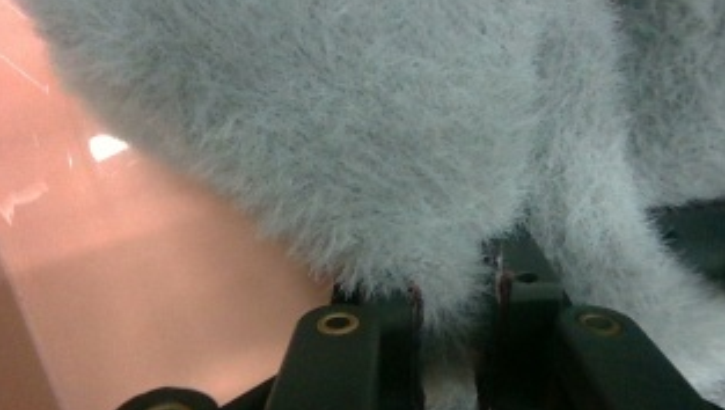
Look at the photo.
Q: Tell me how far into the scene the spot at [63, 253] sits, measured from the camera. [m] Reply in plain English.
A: 0.131 m.
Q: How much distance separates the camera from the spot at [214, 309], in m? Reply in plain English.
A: Roughly 0.133 m.
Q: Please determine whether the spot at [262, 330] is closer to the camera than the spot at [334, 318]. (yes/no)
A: no
